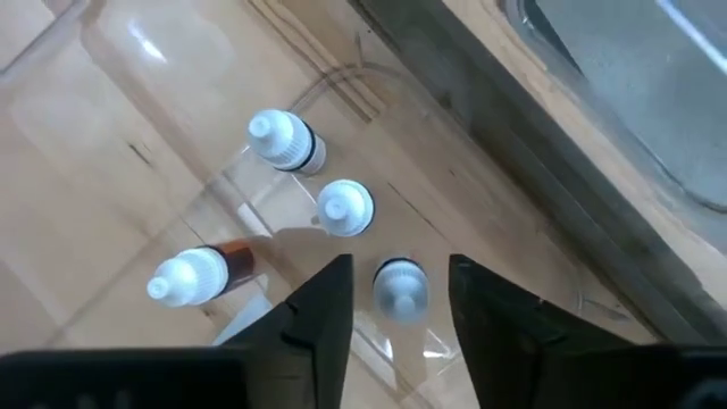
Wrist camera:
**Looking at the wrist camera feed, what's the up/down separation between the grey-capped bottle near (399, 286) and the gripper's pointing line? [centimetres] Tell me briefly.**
I'd say 0.1 cm down.

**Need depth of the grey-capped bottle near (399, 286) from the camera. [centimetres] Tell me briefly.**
The depth is 10.2 cm.

